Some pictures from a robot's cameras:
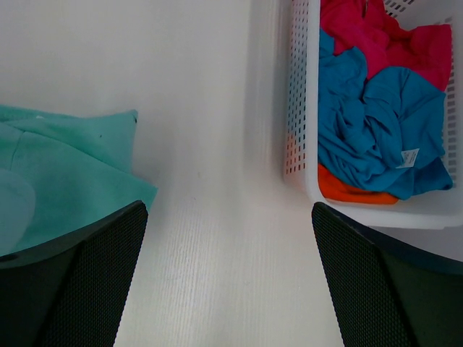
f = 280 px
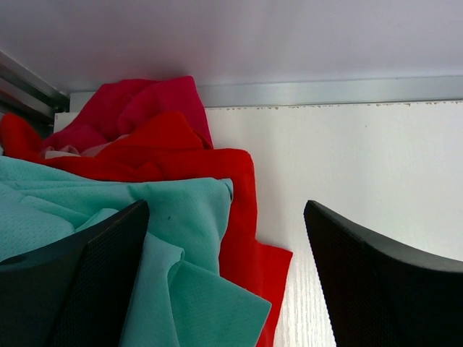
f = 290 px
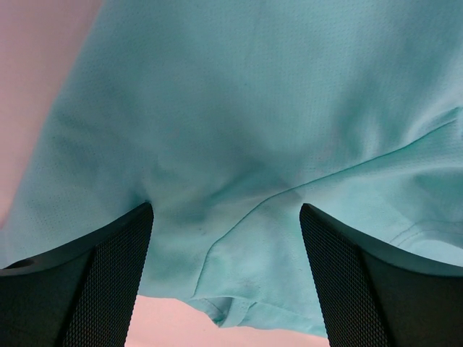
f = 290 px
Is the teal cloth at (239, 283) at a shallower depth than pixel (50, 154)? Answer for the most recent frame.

no

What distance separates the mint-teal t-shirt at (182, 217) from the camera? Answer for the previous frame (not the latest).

13.1 centimeters

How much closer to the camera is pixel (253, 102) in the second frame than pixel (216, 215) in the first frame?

9.5 centimeters

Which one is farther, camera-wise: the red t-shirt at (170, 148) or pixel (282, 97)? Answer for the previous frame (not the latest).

pixel (282, 97)

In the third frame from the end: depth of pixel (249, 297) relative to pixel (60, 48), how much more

5.0 centimeters

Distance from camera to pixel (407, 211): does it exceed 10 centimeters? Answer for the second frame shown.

yes

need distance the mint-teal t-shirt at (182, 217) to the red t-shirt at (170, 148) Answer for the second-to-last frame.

4.7 centimeters

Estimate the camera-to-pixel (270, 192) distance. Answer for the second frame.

22.2 centimeters

